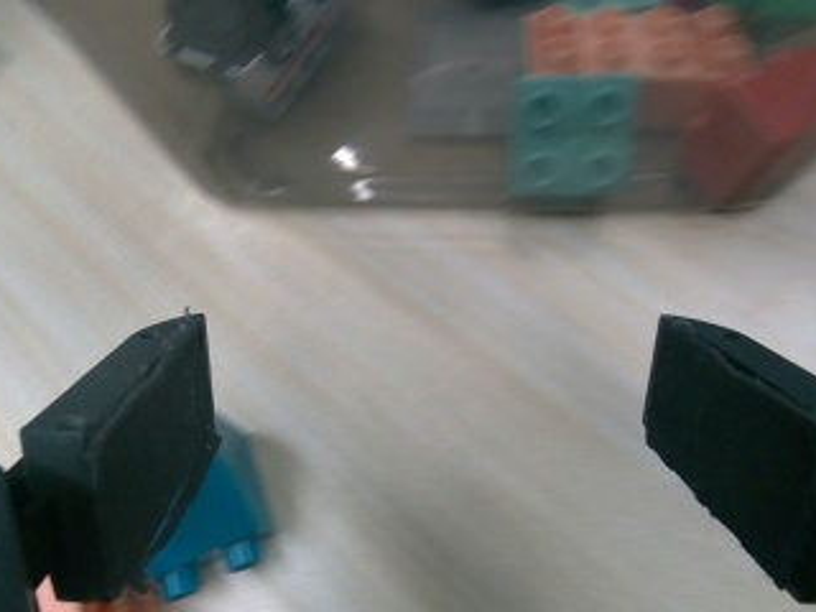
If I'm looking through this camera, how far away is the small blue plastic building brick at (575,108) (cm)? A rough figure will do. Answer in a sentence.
The small blue plastic building brick at (575,108) sits 15 centimeters from the camera.
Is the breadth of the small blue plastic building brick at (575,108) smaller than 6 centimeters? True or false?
True
